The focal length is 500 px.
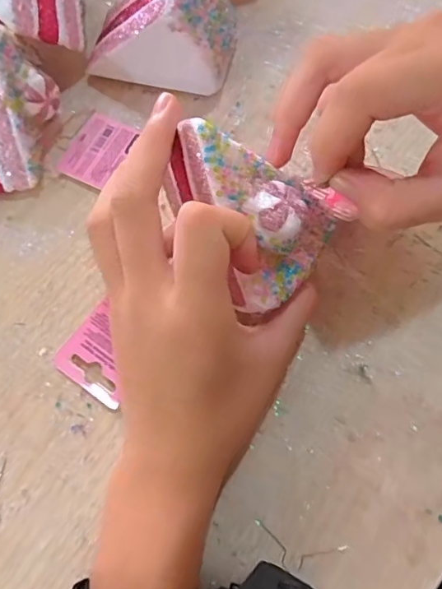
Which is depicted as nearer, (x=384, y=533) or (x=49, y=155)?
(x=384, y=533)

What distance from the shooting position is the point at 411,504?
9.56 inches

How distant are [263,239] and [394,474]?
13.6 cm

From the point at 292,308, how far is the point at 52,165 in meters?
0.173

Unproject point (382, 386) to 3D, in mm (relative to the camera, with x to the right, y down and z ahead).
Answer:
(85, 47, 257)

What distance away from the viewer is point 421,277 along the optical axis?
271mm

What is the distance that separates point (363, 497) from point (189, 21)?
0.847ft

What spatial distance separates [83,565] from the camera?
0.245m

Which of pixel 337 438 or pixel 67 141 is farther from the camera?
pixel 67 141

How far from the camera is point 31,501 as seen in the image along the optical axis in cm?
25.8

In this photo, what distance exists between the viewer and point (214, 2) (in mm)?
272

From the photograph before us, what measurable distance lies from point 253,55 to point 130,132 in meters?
0.095

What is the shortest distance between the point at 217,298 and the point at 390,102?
0.311ft

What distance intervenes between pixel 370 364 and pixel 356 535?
82 millimetres

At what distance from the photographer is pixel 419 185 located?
19.2cm

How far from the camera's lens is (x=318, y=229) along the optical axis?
230mm

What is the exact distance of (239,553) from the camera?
242mm

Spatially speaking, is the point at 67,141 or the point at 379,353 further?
the point at 67,141

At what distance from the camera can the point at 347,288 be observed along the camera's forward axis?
0.273m

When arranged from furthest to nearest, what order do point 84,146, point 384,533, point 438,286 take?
point 84,146, point 438,286, point 384,533

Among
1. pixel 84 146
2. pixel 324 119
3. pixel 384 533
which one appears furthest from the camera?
pixel 84 146

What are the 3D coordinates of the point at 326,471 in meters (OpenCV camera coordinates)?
(0.053, 0.087, 0.248)

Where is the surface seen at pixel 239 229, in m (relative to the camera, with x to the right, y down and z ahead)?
(0.007, -0.025, 0.185)
